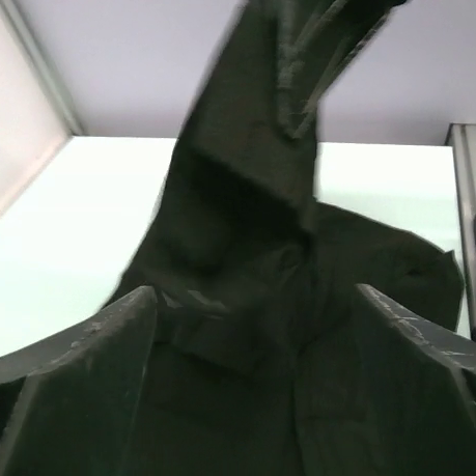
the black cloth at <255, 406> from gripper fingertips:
11.0 in
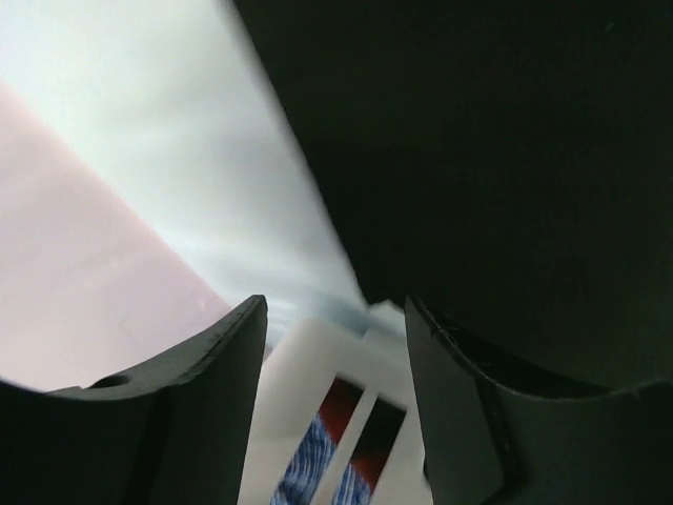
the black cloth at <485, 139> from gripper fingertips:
3.0 in
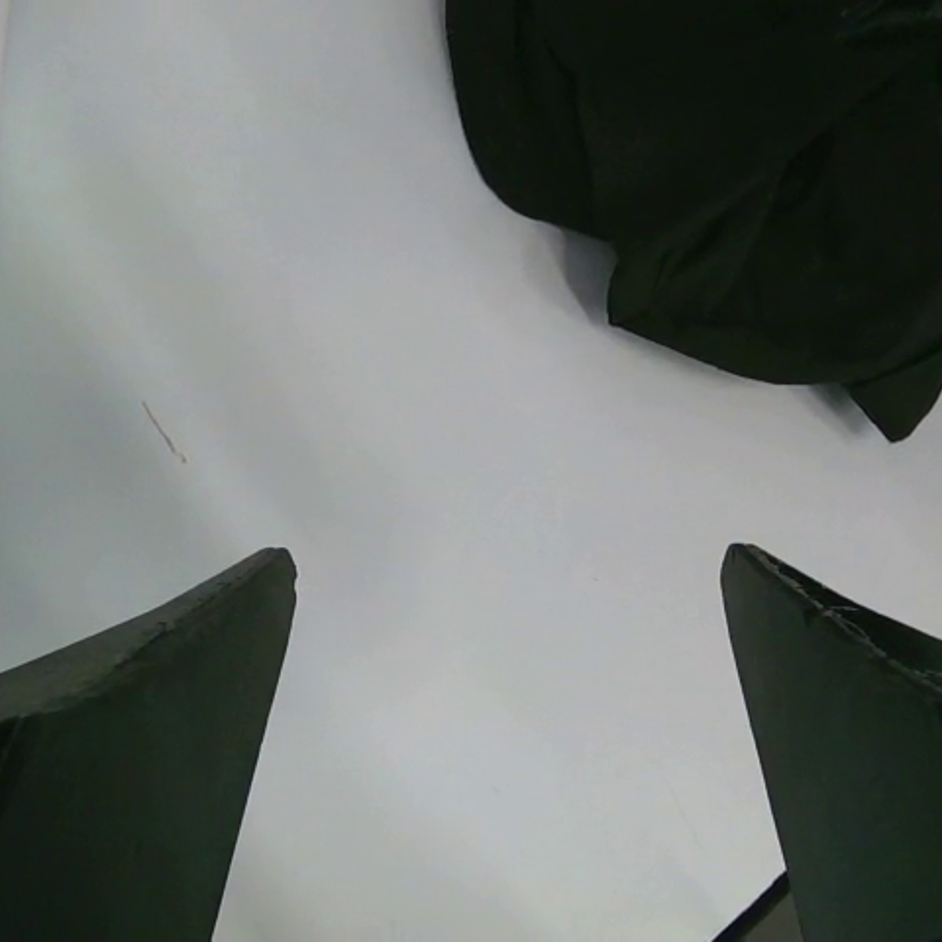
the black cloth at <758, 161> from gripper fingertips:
9.6 in
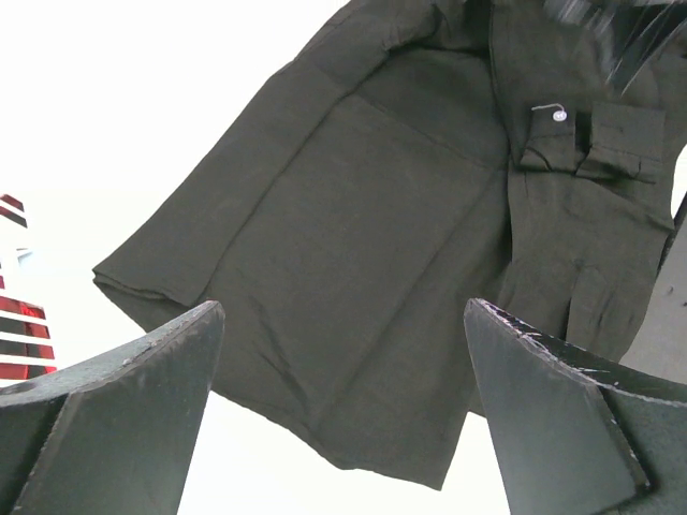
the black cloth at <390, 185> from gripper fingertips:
11.5 in
